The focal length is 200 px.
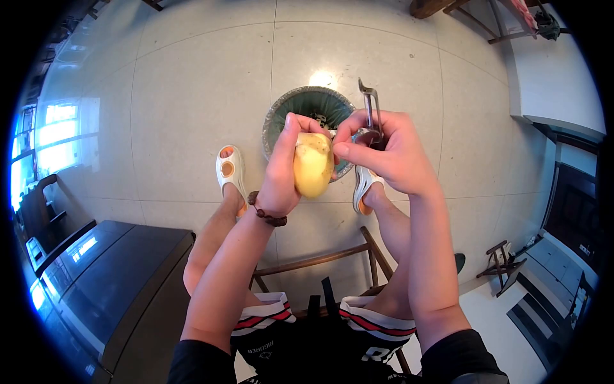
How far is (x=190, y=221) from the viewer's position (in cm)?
82.7

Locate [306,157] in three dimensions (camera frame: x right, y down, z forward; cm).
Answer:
(-0.6, -3.4, 22.5)

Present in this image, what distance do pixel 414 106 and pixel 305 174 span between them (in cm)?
75.9

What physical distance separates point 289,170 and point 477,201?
4.115 feet

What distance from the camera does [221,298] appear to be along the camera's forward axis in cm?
22.8

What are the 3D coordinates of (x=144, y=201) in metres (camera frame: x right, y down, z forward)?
(-0.922, 0.078, 0.789)

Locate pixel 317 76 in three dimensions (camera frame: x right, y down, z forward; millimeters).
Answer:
(21, -432, 680)

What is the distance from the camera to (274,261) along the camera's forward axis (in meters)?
0.912

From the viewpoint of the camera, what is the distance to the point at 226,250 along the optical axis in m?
0.233

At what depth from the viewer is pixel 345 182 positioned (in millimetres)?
814

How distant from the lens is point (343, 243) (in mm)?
906

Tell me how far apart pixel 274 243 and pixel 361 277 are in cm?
52.9

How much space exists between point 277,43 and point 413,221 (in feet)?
2.582

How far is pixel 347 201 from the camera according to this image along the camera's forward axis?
2.760 feet

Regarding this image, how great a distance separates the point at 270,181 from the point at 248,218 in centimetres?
6.2

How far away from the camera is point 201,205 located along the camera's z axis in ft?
2.665

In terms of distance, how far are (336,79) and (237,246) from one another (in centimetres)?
69.9

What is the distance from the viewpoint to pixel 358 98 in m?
0.723
